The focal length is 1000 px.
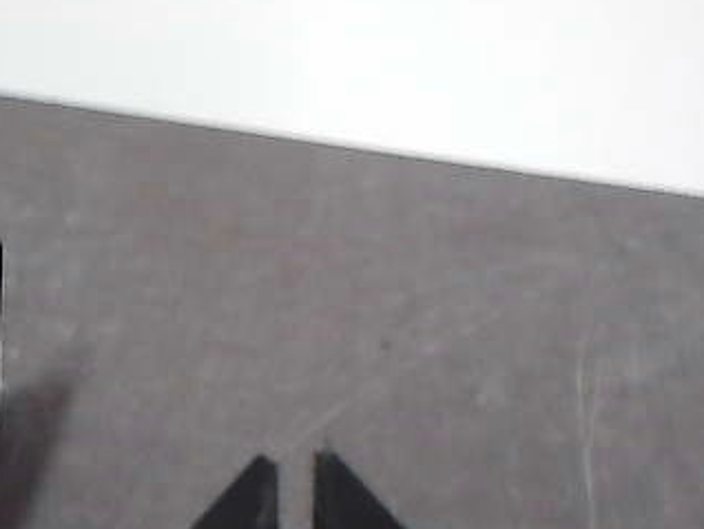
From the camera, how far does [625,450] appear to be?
0.444 metres

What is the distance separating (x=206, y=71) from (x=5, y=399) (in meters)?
0.376

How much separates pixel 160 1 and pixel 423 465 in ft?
1.389

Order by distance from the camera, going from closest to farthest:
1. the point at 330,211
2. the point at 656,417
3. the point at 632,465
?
the point at 632,465, the point at 656,417, the point at 330,211

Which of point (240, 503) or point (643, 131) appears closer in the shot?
point (240, 503)

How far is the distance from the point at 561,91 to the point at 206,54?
25.8 cm

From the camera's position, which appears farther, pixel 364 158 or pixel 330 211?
pixel 364 158

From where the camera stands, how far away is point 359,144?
2.441 ft

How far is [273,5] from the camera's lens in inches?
27.46

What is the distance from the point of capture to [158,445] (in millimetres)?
386

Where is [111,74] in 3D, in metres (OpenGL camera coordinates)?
(-0.174, 0.138, -0.711)

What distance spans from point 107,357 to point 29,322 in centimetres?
4.4

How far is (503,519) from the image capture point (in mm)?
385

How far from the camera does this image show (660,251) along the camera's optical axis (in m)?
0.670

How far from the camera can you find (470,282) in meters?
0.574

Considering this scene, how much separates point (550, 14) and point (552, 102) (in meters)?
0.065

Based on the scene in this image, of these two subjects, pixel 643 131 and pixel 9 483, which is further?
pixel 643 131

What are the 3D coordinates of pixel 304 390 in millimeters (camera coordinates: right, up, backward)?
(-21, -56, -441)

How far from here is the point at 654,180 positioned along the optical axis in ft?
2.525

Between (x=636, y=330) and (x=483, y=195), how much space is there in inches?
7.33

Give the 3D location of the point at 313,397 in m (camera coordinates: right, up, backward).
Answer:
(-0.017, -0.058, -0.437)

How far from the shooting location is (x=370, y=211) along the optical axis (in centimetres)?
64.4

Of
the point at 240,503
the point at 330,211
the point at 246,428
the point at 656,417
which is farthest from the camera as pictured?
the point at 330,211
